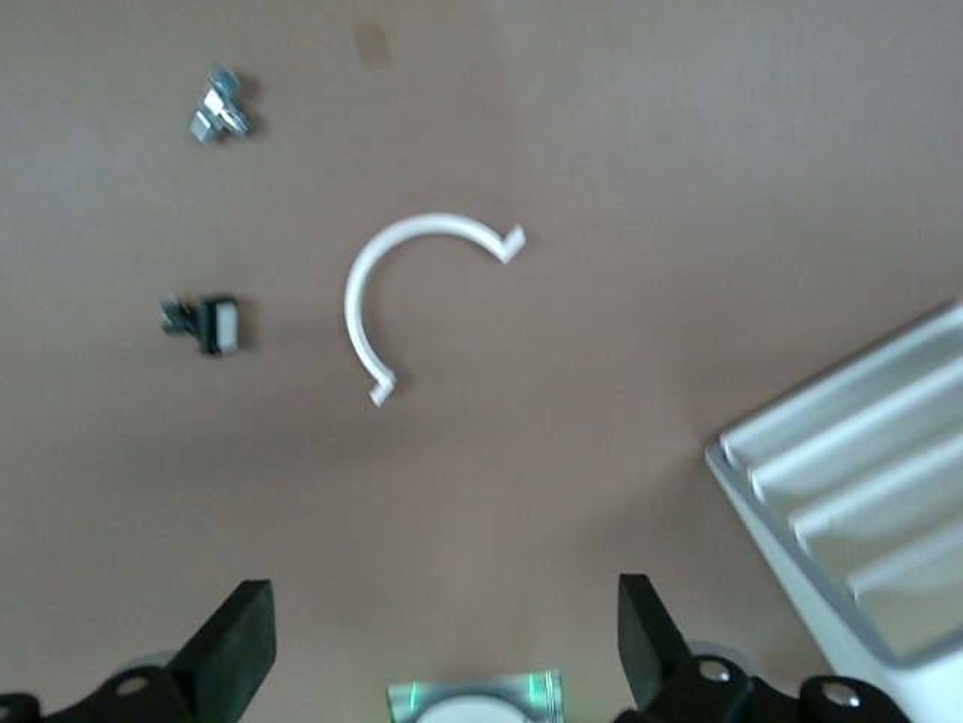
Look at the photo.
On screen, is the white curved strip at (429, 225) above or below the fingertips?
In the image, the white curved strip at (429, 225) is above the fingertips.

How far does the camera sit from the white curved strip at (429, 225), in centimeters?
Maybe 49.1 centimetres.

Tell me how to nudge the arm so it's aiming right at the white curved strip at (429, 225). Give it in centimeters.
Roughly 3.8 centimetres left and 15.3 centimetres up.

